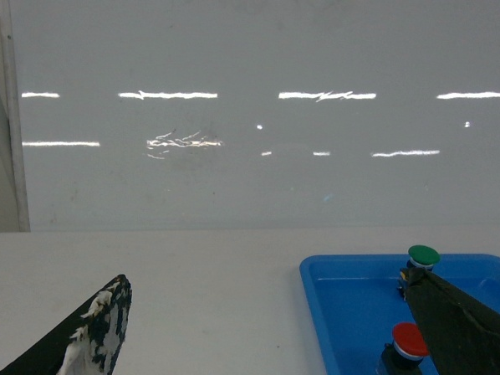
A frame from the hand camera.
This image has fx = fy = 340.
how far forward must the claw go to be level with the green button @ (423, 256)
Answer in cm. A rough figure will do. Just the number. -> 27
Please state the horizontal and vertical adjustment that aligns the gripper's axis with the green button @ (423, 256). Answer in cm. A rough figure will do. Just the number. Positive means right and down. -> (23, 20)
